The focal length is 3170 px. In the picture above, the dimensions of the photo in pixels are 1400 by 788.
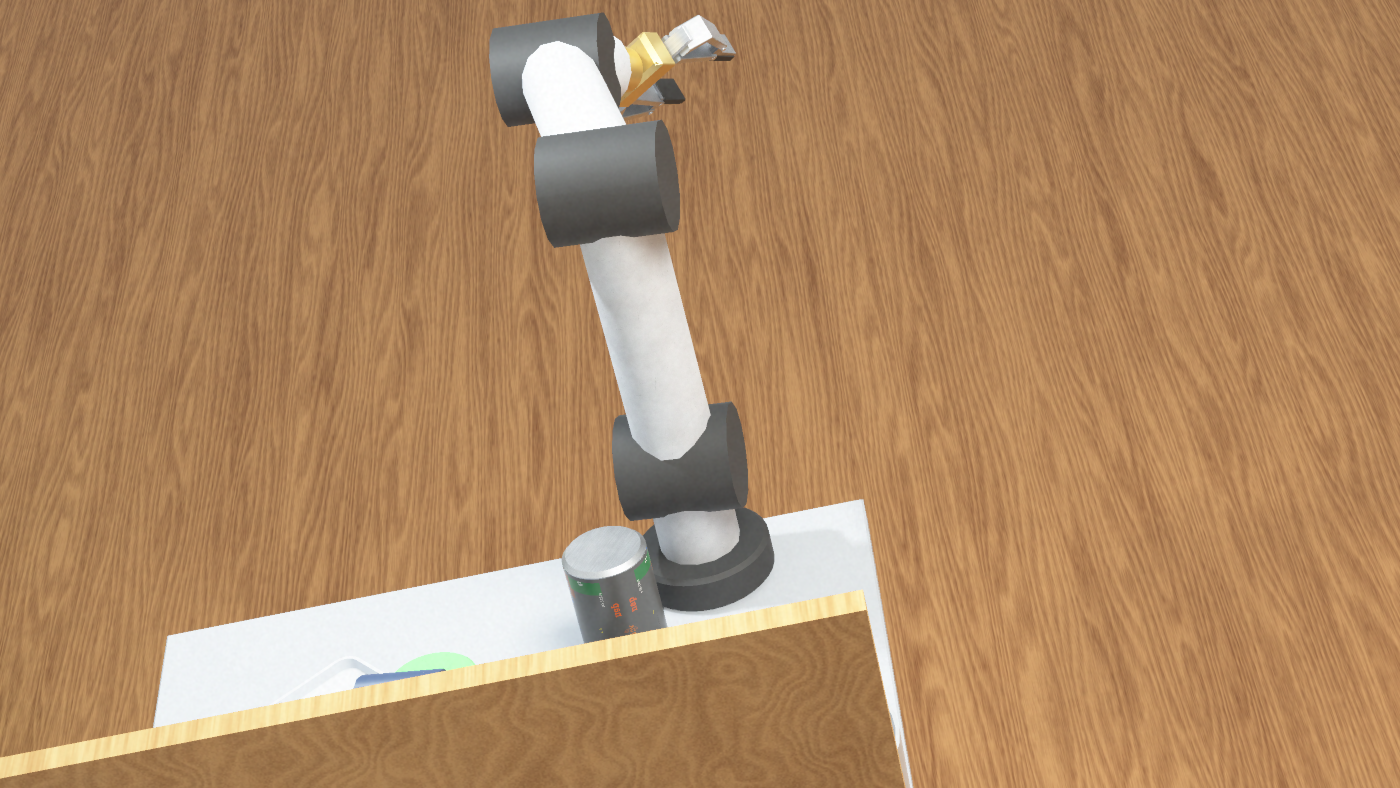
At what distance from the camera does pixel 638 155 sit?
255.5cm

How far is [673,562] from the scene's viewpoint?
2.79 m

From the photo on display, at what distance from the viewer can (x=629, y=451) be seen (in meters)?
2.73

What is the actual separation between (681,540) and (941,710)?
1.22 meters

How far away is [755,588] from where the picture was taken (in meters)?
2.79

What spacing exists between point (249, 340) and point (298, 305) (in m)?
0.11

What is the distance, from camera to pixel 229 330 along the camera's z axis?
5.11m

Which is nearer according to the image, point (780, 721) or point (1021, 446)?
point (780, 721)

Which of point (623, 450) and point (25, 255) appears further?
point (25, 255)

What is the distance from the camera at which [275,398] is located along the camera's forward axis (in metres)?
4.90

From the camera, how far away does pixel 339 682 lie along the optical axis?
279.9 cm

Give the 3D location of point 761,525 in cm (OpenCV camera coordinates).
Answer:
(5.5, 11.7, 281.5)

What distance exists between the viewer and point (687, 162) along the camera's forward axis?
5.28 m

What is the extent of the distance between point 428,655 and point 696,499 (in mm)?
276

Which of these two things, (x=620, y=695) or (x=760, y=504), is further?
(x=760, y=504)

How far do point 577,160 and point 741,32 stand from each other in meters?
3.13

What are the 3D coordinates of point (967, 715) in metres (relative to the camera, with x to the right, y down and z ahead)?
(0.330, 0.397, 3.908)
